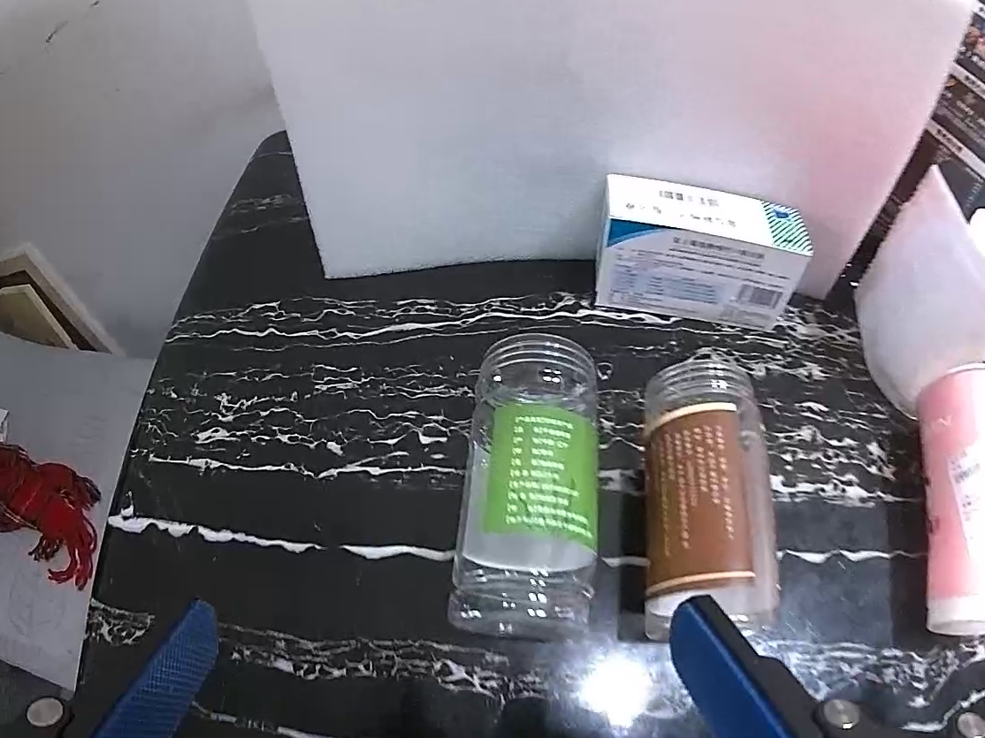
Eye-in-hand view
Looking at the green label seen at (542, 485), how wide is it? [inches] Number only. 1.8
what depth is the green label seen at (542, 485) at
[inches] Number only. 8.3
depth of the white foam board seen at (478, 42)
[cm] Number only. 21.1
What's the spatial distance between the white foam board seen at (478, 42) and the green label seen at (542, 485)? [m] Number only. 0.208
